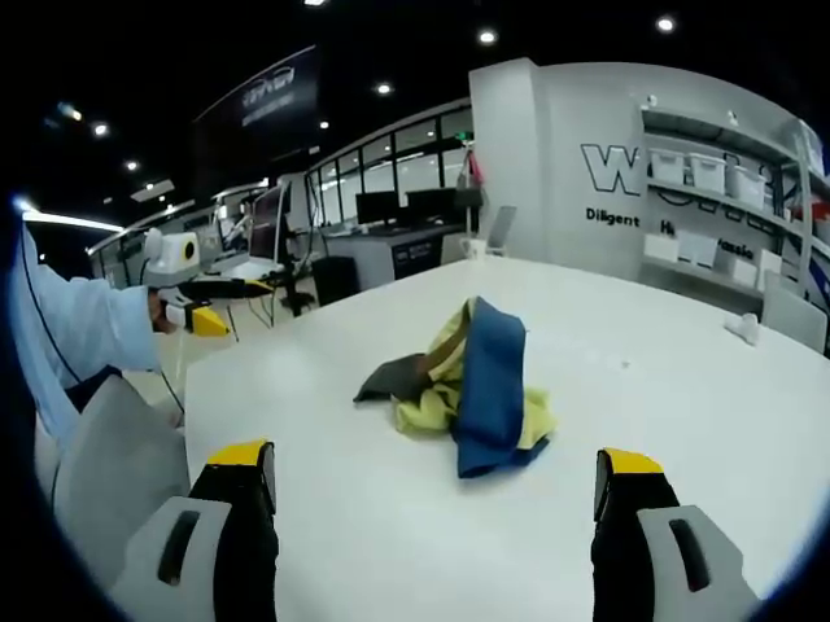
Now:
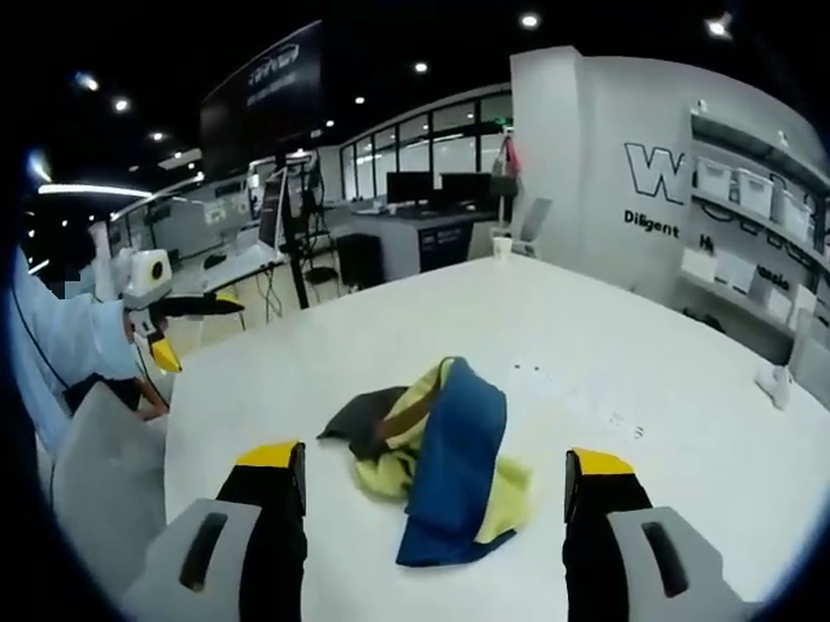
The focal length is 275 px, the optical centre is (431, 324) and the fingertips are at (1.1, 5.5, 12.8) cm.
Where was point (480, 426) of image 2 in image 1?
[509, 346]
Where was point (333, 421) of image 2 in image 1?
[366, 384]
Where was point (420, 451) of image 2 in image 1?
[461, 376]
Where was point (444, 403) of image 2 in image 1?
[476, 330]
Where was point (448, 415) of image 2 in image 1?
[482, 338]
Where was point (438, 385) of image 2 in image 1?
[468, 319]
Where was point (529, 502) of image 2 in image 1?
[551, 418]
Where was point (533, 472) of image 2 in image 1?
[547, 395]
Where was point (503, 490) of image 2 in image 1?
[531, 408]
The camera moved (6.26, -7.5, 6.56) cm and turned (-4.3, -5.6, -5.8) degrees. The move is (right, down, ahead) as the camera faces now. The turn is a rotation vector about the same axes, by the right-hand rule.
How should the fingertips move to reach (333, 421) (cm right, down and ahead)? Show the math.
Same point in image 1: (366, 384)
Lens distortion: too large to triangulate
Depth by eye ≈ 31.5 cm
Right of the camera ≈ -12.3 cm
Down from the camera ≈ 12.3 cm
Offset = (right, down, depth) - fingertips = (-12.3, 12.3, 31.5) - (1.1, 5.5, 12.8) = (-13.4, 6.8, 18.7) cm
Between the fingers? no
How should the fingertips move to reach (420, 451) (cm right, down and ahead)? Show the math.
Same point in image 1: (461, 376)
Lens distortion: too large to triangulate
Depth by eye ≈ 19.7 cm
Right of the camera ≈ -0.8 cm
Down from the camera ≈ 9.9 cm
Offset = (right, down, depth) - fingertips = (-0.8, 9.9, 19.7) - (1.1, 5.5, 12.8) = (-1.9, 4.4, 6.9) cm
Between the fingers? no
